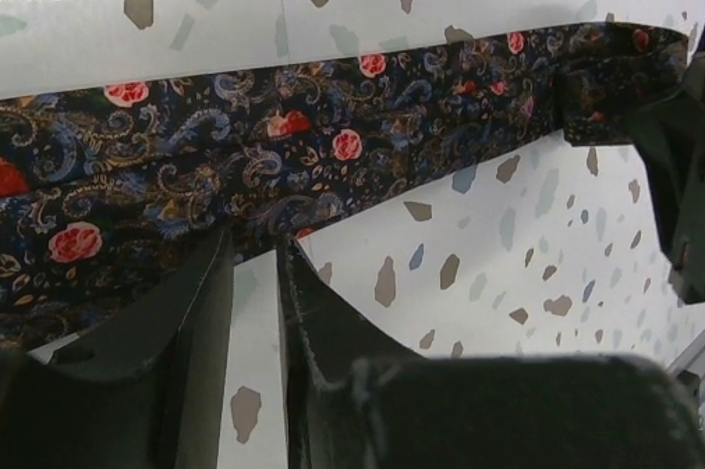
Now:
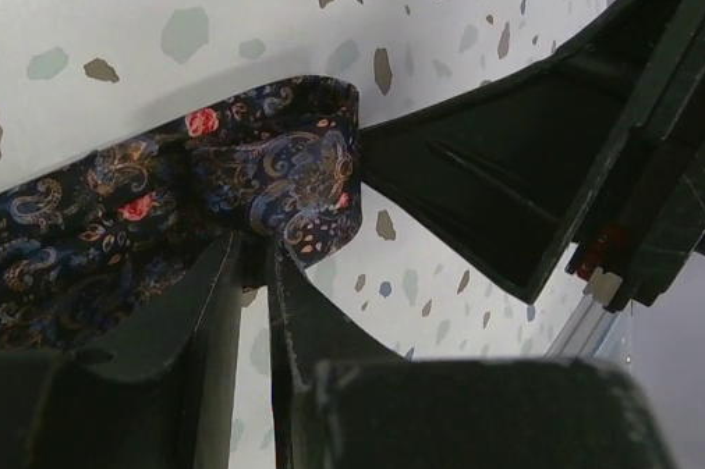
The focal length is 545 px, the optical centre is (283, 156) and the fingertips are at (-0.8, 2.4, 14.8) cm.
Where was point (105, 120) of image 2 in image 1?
[460, 8]
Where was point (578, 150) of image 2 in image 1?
out of view
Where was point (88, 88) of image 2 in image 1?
out of view
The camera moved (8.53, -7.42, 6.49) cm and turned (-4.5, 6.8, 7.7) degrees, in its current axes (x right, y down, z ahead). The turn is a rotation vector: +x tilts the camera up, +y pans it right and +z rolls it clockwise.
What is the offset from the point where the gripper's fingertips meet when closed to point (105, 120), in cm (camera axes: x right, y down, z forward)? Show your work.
In image 1: (460, 8)
Lens distortion: small
Without the rotation = (460, 8) rotated by (4.5, -6.8, -7.7) degrees = (371, -52)
Disparity in x = 371 − 105 = 266 px
Pixels from centre = 371 − 283 = 88 px
Depth = (focal length × move right − pixels from centre × move ahead) ÷ disparity = (545 × 8.53 − 88 × 6.49) ÷ 266 = (4648.85 − 571.12) ÷ 266 = 4077.73 ÷ 266 = 15.3 cm
Right of the camera = (x − centre x) × depth ÷ focal length = (105 − 283) × 15.3 ÷ 545 = -5.0 cm
Down from the camera = (y − centre y) × depth ÷ focal length = (120 − 156) × 15.3 ÷ 545 = -1.0 cm
From the fingertips = (right, down, depth) − fingertips = (-5.0, -1.0, 15.3) − (-0.8, 2.4, 14.8) = (-4.2, -3.4, 0.5) cm
Between the fingers? no
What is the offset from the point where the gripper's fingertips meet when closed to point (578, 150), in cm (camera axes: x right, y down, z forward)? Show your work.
In image 1: out of view, so can't triangulate
Depth ≈ 14.2 cm
Right of the camera = (x − centre x) × depth ÷ focal length = (578 − 283) × 14.2 ÷ 545 = 7.7 cm
Down from the camera = (y − centre y) × depth ÷ focal length = (150 − 156) × 14.2 ÷ 545 = -0.2 cm
From the fingertips = (right, down, depth) − fingertips = (7.7, -0.2, 14.2) − (-0.8, 2.4, 14.8) = (8.5, -2.6, -0.6) cm
Between the fingers? no
